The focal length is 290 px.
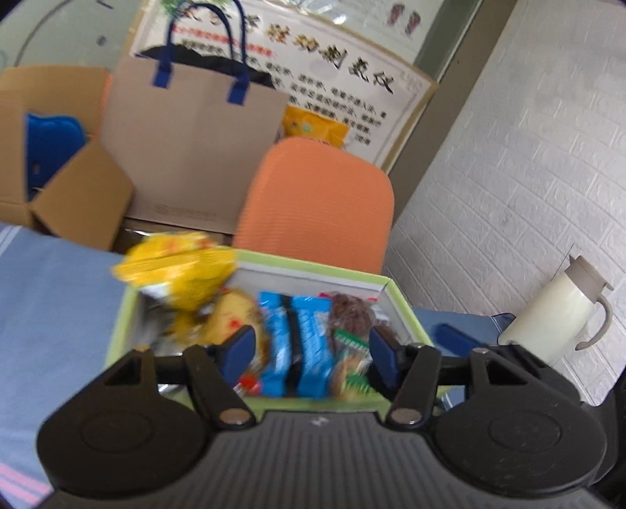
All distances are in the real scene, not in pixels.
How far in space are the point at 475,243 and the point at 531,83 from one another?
1.815 feet

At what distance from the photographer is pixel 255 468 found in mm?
44

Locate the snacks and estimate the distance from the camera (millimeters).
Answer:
(309, 332), 246 millimeters

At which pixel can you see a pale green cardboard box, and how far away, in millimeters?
[411, 316], 307 millimeters

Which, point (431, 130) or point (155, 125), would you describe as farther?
point (431, 130)

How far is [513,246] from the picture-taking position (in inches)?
25.55

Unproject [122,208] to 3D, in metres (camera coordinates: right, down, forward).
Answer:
(-0.402, -0.105, 0.479)

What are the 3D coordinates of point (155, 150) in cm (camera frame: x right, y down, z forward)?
(-37.4, -24.6, 54.2)

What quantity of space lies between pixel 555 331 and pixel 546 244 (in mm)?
255

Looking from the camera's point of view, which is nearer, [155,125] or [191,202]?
[155,125]

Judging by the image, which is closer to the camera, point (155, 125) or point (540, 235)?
point (155, 125)

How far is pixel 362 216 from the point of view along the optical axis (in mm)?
674

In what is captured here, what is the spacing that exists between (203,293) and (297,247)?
0.427 metres

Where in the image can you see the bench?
(58, 297)

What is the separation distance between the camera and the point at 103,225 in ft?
1.315

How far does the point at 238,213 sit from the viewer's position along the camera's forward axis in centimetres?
70.1

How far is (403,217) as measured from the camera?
1.101m

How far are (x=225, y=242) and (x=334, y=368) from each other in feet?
1.800

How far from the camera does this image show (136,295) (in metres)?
0.185

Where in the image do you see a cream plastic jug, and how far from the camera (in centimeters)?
(563, 309), 39.9 centimeters

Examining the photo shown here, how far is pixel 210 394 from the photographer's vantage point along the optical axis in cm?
6.8
